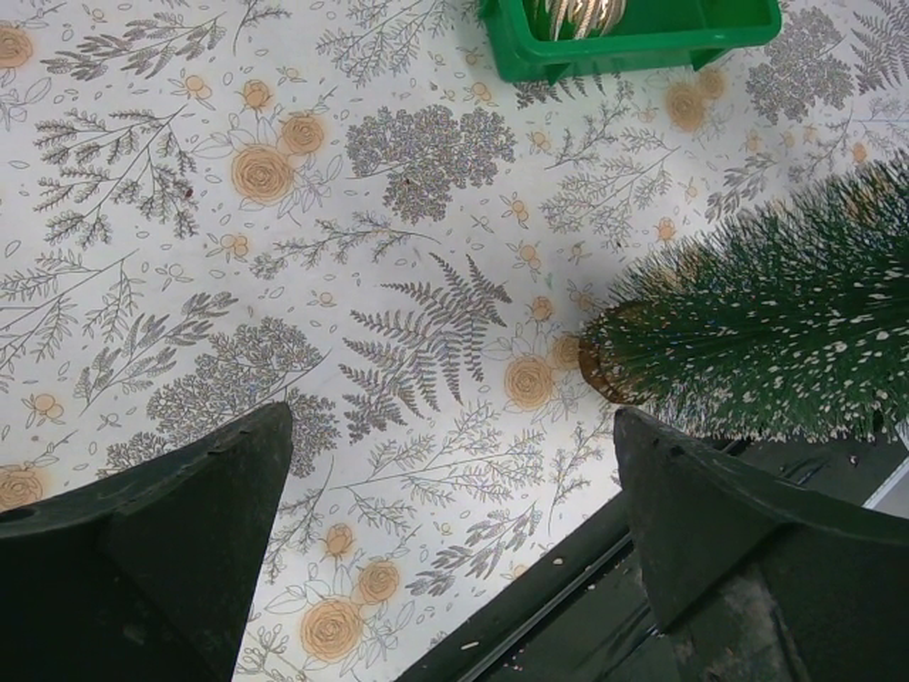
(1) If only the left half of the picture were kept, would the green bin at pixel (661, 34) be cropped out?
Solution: yes
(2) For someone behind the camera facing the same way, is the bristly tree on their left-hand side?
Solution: no
